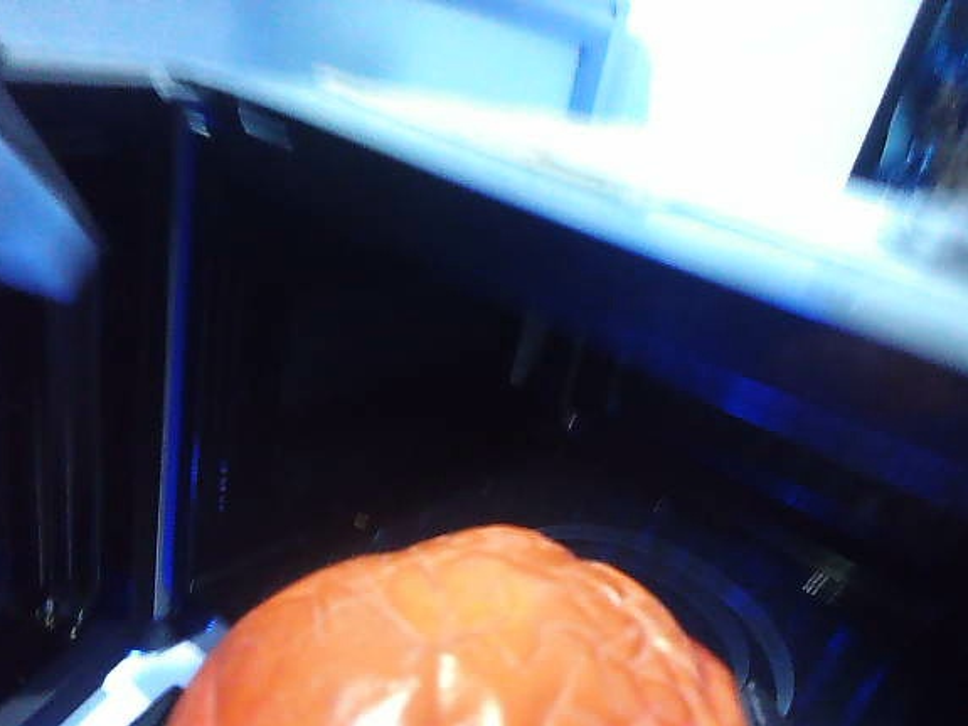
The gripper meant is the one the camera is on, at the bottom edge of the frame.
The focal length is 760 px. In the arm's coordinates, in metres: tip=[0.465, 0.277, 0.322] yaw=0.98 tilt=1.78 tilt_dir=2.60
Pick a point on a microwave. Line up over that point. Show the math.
Microwave: at (352, 336)
Spot straight below the gripper: (465, 699)
Gap right in the image ~ -0.078 m
Gap up in the image ~ 0.286 m
Image right, in the arm's axes = (cos(yaw), sin(yaw)) = (cos(0.98), sin(0.98)) = (0.557, 0.830)
Image up, in the arm's axes = (-sin(yaw), cos(yaw)) = (-0.830, 0.557)
Move = gap right * image right + gap up * image up = -0.078 * (0.557, 0.830) + 0.286 * (-0.830, 0.557) = (-0.281, 0.095) m
New position = tip + move = (0.465, 0.277) + (-0.281, 0.095) = (0.184, 0.372) m
Length of the move = sqrt((-0.281)**2 + 0.095**2) = 0.297 m
Already lined up (within 0.02 m)? 0.297 >= 0.02, so no
